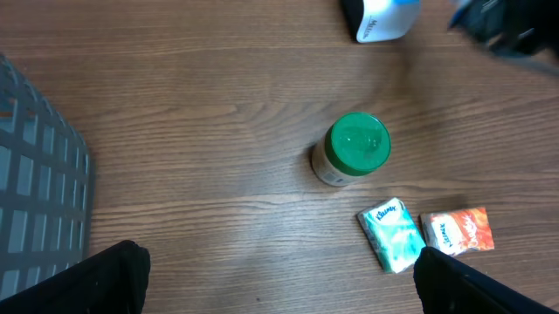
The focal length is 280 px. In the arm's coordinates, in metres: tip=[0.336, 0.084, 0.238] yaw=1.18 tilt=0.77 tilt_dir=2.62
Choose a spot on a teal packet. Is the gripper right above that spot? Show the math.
Teal packet: pixel (393, 234)
Spot straight below the gripper: (251, 250)
Offset right in the picture ~ 0.161 m
Offset up in the picture ~ 0.020 m
Picture right, in the arm's axes = (cos(yaw), sin(yaw)) = (cos(1.18), sin(1.18)) = (0.381, 0.925)
Picture up, in the arm's axes = (-sin(yaw), cos(yaw)) = (-0.925, 0.381)
Move = offset right * picture right + offset up * picture up = 0.161 * (0.381, 0.925) + 0.020 * (-0.925, 0.381) = (0.043, 0.157) m
New position = tip + move = (0.336, 0.084) + (0.043, 0.157) = (0.379, 0.241) m
Length of the move = sqrt(0.043**2 + 0.157**2) = 0.163 m
Lined up (within 0.02 m)? 0.163 >= 0.02, so no
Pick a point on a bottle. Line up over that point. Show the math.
Bottle: pixel (381, 18)
Spot straight below the gripper: (251, 250)
Offset right in the picture ~ 0.165 m
Offset up in the picture ~ 0.308 m
Picture right, in the arm's axes = (cos(yaw), sin(yaw)) = (cos(1.18), sin(1.18)) = (0.381, 0.925)
Picture up, in the arm's axes = (-sin(yaw), cos(yaw)) = (-0.925, 0.381)
Move = offset right * picture right + offset up * picture up = 0.165 * (0.381, 0.925) + 0.308 * (-0.925, 0.381) = (-0.222, 0.270) m
New position = tip + move = (0.336, 0.084) + (-0.222, 0.270) = (0.114, 0.354) m
Length of the move = sqrt((-0.222)**2 + 0.270**2) = 0.350 m
Lined up to begin with (within 0.02 m)? 0.350 >= 0.02, so no
